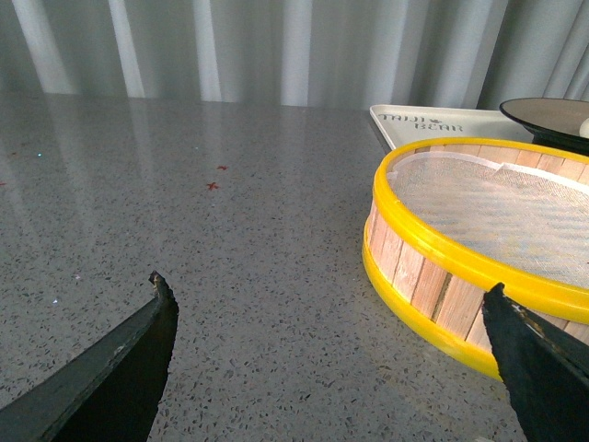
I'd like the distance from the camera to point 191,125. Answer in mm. ~564 millimetres
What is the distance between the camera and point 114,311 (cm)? ~23.4 centimetres
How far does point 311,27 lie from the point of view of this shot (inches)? ~24.2 inches
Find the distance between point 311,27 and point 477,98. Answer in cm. ~33.8 centimetres
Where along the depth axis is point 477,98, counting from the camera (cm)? ~68.8 centimetres
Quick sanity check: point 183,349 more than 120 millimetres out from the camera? Yes
